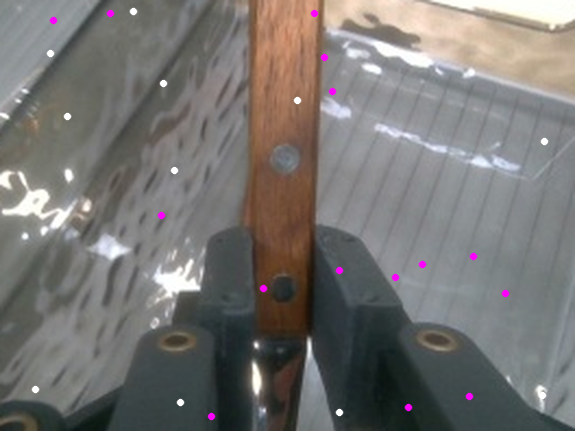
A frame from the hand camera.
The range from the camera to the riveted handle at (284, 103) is 3 in.
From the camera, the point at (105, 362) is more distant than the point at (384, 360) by 4 in.
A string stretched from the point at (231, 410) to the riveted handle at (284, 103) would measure 2 in.
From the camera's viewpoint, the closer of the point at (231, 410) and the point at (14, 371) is the point at (231, 410).
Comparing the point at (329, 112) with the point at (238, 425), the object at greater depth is the point at (329, 112).
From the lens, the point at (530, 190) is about 8 in away.
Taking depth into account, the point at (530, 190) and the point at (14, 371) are 8 in apart.
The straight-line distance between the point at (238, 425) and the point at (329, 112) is 7 in.
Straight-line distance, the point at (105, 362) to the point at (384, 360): 5 in.
